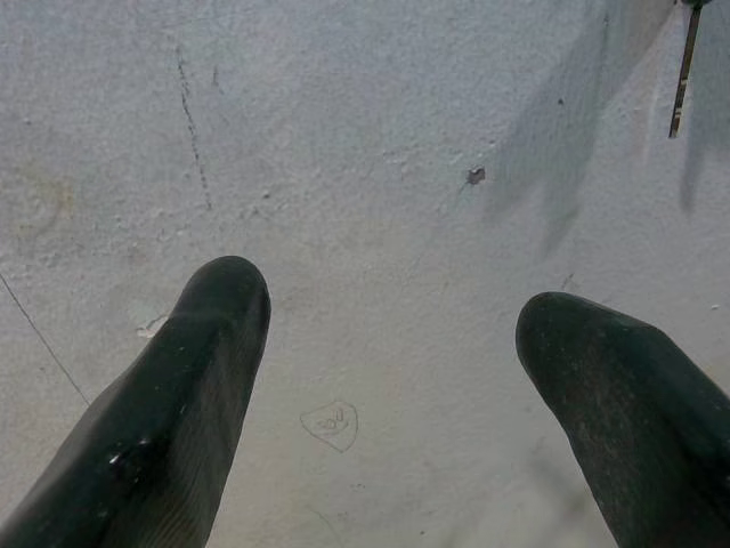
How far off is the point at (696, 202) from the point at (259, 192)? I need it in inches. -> 7.9
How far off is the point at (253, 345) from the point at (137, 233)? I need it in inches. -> 4.2
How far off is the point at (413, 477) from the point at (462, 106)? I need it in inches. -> 8.8
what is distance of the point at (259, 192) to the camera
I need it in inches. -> 6.9
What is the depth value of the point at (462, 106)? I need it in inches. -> 6.8
